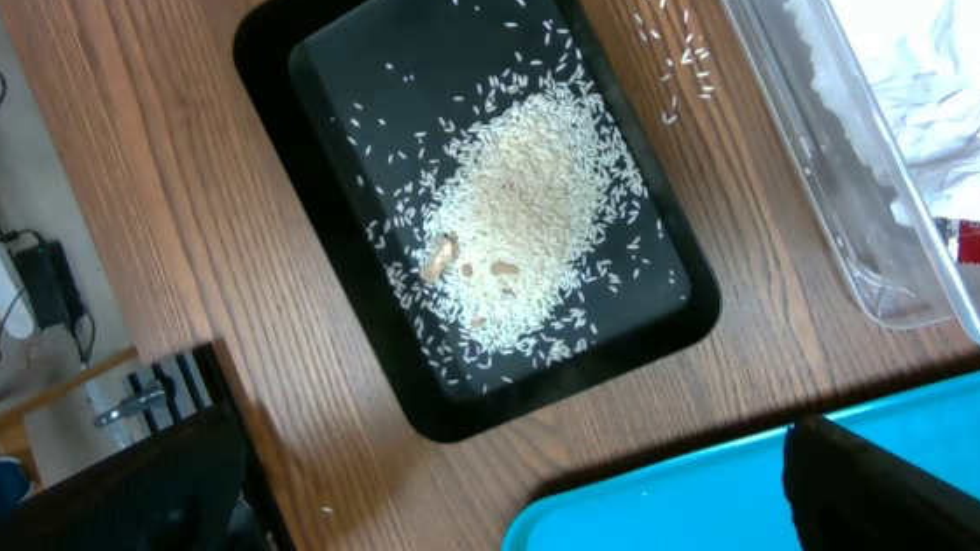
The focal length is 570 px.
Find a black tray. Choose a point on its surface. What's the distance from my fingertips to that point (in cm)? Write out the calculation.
Where the fingertips would meet: pixel (511, 440), depth ≈ 9.5 cm
Black tray: pixel (322, 37), depth ≈ 35.2 cm
Ahead = object depth - fingertip depth = 35.2 - 9.5 = 25.7 cm
Right of the fingertips ≈ -12.0 cm
Down from the fingertips ≈ -15.9 cm
Total distance = sqrt(ahead^2 + right^2 + down^2) = sqrt(25.7^2 + (-12.0)^2 + (-15.9)^2) = 32.5 cm
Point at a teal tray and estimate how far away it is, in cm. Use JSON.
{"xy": [979, 427], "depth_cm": 30.6}
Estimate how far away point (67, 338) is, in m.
1.40
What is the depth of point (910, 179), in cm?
21.6
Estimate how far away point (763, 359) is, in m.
0.33
